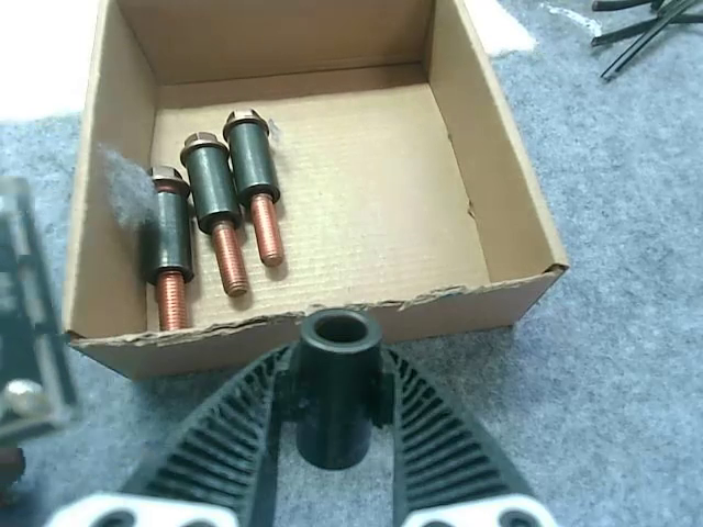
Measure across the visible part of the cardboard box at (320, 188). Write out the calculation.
Real size ≈ 15.4 cm
Opposite edges: (75, 188), (538, 188)
Apparent size = 538 - 75 = 463 px
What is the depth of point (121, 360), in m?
0.16
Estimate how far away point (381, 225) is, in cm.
21.9
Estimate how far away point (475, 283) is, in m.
0.21
